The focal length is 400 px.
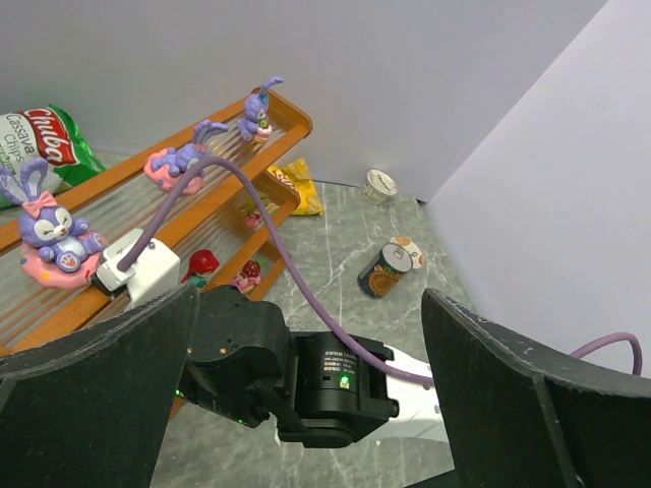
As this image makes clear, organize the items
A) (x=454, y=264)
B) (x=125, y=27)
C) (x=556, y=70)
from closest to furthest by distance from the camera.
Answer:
(x=125, y=27), (x=556, y=70), (x=454, y=264)

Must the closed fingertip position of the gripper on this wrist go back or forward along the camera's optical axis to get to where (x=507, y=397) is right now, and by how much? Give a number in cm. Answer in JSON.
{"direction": "back", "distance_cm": 7.1}

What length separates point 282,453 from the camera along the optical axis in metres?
0.586

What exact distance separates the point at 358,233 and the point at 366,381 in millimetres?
696

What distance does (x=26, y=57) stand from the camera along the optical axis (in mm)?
626

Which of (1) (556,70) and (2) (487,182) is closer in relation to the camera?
(1) (556,70)

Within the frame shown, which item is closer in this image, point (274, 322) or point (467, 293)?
point (274, 322)

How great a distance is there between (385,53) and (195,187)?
1.871ft

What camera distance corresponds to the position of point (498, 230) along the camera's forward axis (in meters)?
1.023

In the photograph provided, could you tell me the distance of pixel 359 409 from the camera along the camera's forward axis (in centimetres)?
28.7

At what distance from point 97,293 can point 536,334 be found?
929 mm

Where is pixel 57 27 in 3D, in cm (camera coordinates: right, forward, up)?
(-41.0, 60.5, 33.6)

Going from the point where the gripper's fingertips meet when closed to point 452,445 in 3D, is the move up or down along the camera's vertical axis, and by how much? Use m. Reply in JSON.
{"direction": "down", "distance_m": 0.039}

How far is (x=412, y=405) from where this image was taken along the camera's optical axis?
0.310 metres

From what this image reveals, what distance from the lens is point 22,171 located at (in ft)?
0.903

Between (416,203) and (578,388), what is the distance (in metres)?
1.178

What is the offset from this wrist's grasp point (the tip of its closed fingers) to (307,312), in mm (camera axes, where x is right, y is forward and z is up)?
(-26, 619, -109)

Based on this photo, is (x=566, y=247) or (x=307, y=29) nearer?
(x=307, y=29)

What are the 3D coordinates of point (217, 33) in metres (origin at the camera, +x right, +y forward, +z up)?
(-0.183, 0.676, 0.366)

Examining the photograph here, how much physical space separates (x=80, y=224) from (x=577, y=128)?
960 millimetres

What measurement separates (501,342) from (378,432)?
25.6cm

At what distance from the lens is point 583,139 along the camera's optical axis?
853 millimetres

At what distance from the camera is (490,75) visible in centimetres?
90.4

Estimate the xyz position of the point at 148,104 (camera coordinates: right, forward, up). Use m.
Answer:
(-0.333, 0.746, 0.269)

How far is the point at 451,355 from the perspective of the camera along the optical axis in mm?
113

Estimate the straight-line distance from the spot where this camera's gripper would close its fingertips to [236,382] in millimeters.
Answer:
148

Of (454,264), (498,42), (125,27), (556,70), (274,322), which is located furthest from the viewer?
(454,264)
